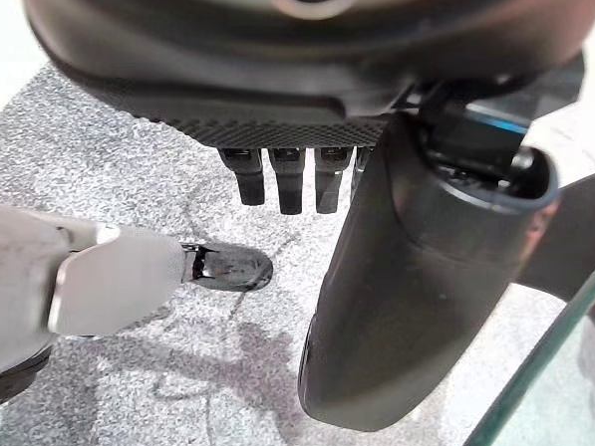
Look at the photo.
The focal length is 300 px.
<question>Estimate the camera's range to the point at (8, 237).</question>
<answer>Roughly 11.1cm</answer>
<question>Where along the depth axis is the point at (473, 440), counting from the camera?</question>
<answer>Roughly 13.5cm</answer>
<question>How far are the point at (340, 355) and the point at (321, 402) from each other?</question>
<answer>Roughly 2.3cm</answer>
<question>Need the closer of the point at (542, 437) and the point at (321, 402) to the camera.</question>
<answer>The point at (321, 402)</answer>
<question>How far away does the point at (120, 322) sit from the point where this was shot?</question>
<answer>Roughly 17.6cm</answer>
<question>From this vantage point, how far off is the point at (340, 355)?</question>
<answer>Roughly 7.1cm</answer>
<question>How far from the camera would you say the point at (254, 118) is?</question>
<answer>Roughly 6.5cm</answer>
